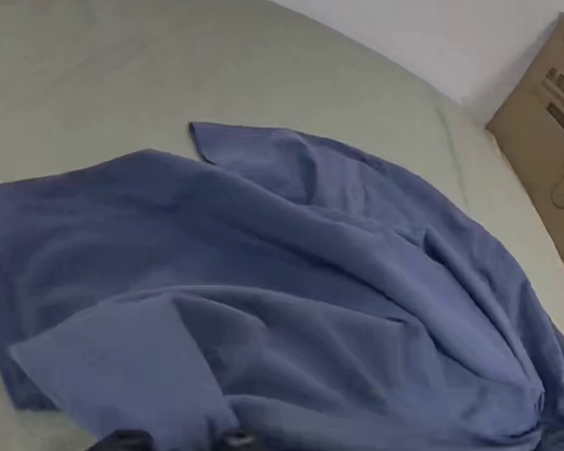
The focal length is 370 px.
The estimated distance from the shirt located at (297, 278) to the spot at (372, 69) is 0.711 meters.
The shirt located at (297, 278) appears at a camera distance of 0.255 meters.
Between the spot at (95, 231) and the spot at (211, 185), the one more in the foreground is the spot at (95, 231).
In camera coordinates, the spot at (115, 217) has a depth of 0.220 meters.
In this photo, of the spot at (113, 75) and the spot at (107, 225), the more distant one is the spot at (113, 75).
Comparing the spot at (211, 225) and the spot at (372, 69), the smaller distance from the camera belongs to the spot at (211, 225).
